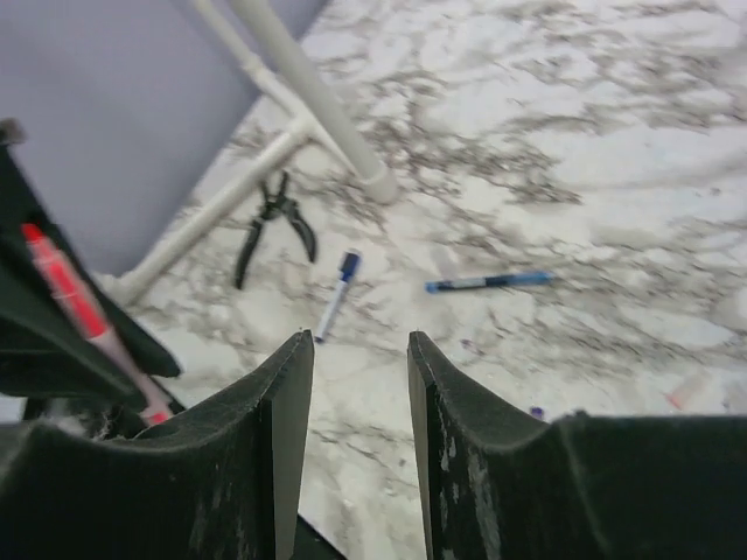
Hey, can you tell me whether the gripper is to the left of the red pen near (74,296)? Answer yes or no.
No
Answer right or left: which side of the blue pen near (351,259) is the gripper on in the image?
Right
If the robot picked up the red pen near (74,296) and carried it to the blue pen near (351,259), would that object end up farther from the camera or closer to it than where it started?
Farther
